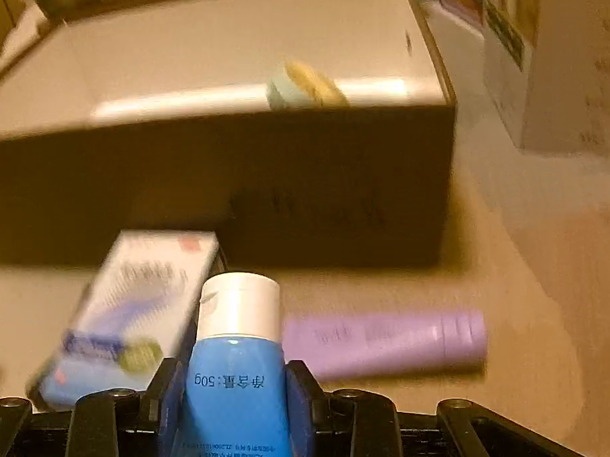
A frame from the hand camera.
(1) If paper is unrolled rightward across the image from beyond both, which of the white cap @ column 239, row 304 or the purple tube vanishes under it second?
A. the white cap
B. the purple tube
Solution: B.
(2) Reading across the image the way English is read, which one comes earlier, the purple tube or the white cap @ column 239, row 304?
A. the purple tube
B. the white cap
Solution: B.
